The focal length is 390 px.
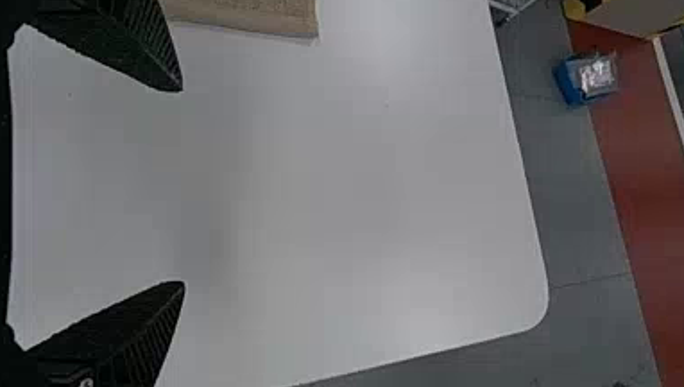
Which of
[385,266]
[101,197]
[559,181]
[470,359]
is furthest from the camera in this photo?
[559,181]

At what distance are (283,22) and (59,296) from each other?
243 mm

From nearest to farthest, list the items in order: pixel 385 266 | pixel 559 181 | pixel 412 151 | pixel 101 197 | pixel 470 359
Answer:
pixel 101 197 → pixel 385 266 → pixel 412 151 → pixel 470 359 → pixel 559 181

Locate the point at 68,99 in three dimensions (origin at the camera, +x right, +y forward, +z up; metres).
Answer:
(-0.167, 0.231, 0.057)

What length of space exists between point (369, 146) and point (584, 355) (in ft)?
5.450

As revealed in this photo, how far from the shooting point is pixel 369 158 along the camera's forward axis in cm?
31.7

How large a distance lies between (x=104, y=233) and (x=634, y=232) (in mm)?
2246

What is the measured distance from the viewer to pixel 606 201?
5.935 feet

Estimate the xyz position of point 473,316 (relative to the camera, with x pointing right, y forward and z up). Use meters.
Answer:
(0.110, 0.329, -0.103)

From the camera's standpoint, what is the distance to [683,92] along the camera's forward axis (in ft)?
8.001

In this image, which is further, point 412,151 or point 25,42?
point 412,151

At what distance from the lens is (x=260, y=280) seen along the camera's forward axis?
0.259 meters

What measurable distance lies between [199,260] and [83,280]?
0.206ft

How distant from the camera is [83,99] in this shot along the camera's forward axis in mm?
235

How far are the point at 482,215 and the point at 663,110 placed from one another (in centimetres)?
262.9

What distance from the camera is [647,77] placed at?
88.81 inches

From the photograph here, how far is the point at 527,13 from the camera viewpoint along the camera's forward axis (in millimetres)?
1866

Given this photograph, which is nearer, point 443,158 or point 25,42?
point 25,42

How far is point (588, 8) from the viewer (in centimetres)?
195.4

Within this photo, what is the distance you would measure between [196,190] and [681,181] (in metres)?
2.759

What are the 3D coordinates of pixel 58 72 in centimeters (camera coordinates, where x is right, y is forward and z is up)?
(-17.4, 23.2, 7.4)

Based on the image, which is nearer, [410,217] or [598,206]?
[410,217]

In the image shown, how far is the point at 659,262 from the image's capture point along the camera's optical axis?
1896 millimetres
